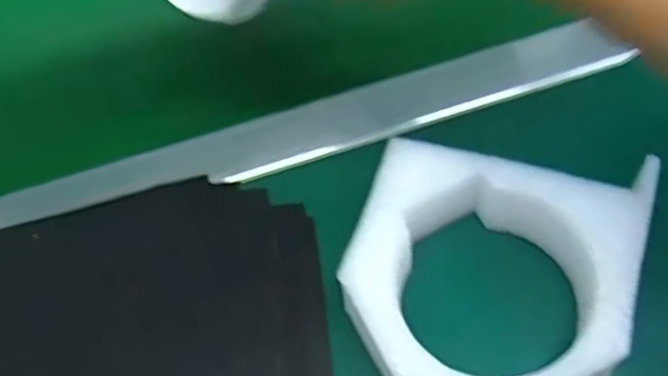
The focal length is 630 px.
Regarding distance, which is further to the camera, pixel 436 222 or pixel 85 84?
pixel 85 84

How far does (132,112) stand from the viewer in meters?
1.107

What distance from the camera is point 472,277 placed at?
0.304m

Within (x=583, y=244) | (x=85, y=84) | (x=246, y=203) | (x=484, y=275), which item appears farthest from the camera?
(x=85, y=84)

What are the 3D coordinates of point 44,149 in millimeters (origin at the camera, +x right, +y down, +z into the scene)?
(-464, -60, 1040)

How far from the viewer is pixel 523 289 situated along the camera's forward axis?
0.294 meters

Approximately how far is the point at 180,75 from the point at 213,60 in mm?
63

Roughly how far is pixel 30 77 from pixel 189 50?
251 millimetres

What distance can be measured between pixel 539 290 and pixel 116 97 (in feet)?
3.095

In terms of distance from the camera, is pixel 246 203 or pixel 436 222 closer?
pixel 436 222

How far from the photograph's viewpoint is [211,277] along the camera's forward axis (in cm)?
31.8

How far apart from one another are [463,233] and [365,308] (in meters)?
0.080

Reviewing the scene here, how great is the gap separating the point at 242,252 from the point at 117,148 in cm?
86.0

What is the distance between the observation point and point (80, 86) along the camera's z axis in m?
1.052

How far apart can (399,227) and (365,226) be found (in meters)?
0.016

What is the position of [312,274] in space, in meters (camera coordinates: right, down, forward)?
(-0.011, 0.043, 0.310)

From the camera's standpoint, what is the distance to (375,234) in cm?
28.0

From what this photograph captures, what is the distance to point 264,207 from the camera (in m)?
0.338

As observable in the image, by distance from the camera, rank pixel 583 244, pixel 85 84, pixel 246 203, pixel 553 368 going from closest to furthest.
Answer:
pixel 553 368
pixel 583 244
pixel 246 203
pixel 85 84

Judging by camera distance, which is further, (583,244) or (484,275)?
(484,275)

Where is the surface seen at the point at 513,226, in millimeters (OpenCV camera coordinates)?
(88, 19, 303)

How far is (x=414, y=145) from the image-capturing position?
0.300 m

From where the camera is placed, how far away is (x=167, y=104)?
112.4 centimetres
